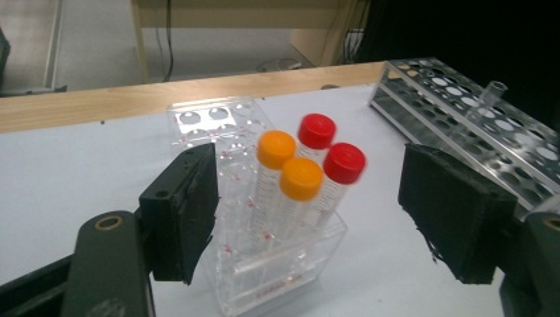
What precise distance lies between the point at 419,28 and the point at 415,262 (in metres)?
1.193

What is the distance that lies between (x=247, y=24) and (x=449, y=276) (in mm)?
1508

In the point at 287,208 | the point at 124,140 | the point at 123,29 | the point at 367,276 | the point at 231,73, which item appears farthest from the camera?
the point at 123,29

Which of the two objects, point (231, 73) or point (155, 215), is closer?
point (155, 215)

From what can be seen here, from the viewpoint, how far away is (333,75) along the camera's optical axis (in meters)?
0.536

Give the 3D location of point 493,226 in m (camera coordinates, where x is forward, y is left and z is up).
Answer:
(0.068, -0.051, -0.016)

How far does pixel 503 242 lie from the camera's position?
0.068m

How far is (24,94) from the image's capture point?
134.0 cm

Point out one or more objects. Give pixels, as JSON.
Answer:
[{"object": "clear plastic rack", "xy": [264, 278]}]

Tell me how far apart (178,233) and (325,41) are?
1.886m

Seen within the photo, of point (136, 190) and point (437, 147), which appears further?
point (437, 147)

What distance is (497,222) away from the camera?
68 millimetres

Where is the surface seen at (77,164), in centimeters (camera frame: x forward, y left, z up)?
(27.0, 19.2, -0.5)

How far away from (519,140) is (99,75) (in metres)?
1.828

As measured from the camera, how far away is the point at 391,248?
26.0cm

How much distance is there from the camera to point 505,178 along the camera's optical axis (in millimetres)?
288

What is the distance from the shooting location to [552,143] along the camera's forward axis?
29.7cm

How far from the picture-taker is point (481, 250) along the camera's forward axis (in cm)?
7.1
